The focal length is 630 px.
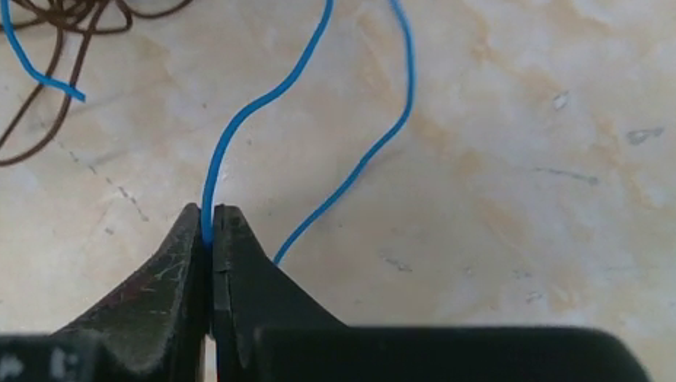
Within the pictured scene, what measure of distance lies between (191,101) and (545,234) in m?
0.113

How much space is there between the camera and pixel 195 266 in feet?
0.343

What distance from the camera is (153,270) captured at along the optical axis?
0.328 ft

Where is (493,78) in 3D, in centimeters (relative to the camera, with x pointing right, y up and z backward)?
(4.6, 3.5, -19.9)

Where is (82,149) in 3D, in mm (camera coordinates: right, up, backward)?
(-81, 13, -189)

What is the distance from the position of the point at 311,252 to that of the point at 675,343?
0.348ft

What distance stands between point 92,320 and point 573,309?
15.5 centimetres

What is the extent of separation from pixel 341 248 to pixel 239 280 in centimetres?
9.9

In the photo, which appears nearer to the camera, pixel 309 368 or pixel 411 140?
pixel 309 368

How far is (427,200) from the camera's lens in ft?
0.645

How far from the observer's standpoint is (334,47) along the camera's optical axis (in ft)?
0.641

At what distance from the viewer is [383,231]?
0.195 meters

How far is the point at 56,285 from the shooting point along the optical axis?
0.188 metres

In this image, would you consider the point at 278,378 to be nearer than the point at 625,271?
Yes

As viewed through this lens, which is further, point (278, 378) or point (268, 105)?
point (268, 105)

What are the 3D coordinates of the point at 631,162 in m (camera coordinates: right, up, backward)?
(0.085, 0.009, -0.201)

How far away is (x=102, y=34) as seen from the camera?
190 mm

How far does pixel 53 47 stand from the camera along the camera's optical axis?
0.189 m

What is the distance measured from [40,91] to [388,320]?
0.424ft

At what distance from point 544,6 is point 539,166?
0.049m

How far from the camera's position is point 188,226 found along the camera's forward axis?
125 mm
